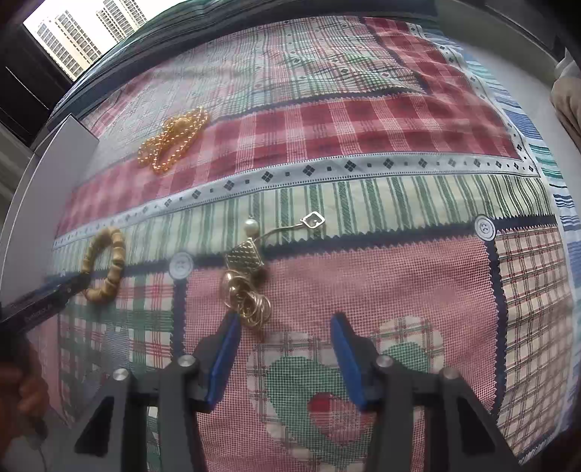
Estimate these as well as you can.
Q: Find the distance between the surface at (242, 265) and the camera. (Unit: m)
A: The estimated depth of the surface at (242, 265) from the camera is 0.149 m.
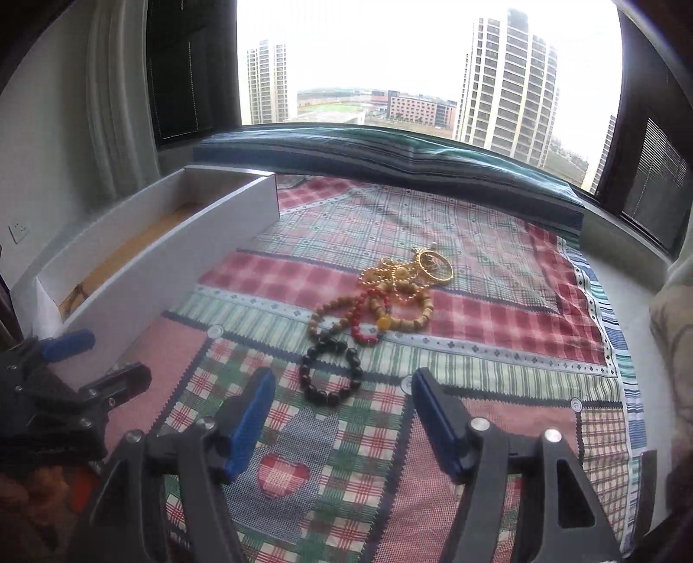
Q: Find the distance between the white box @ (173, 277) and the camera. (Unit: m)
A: The estimated depth of the white box @ (173, 277) from the camera is 0.321 m.
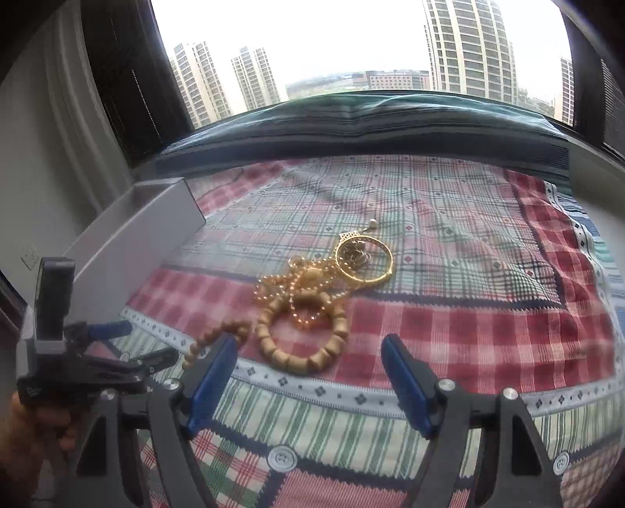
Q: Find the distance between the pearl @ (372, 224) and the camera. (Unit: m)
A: The estimated depth of the pearl @ (372, 224) from the camera is 0.289 m.
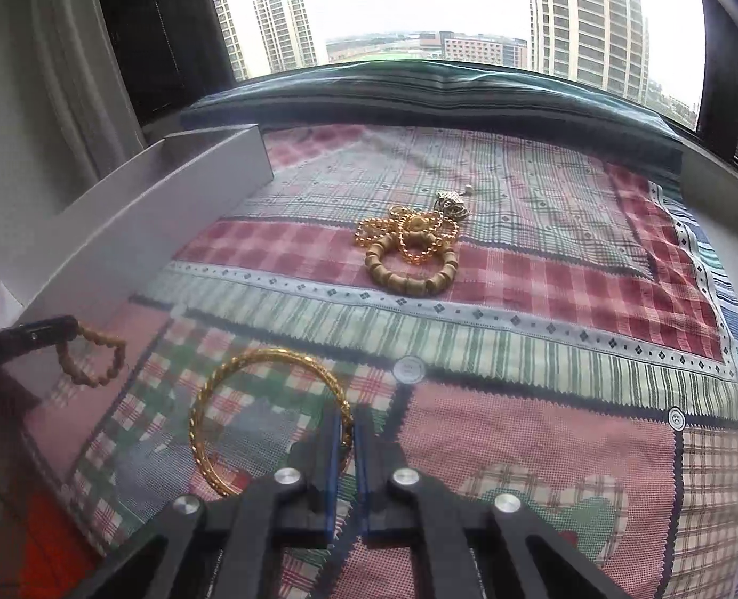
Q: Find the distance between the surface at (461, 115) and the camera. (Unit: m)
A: The estimated depth of the surface at (461, 115) from the camera is 0.511 m.
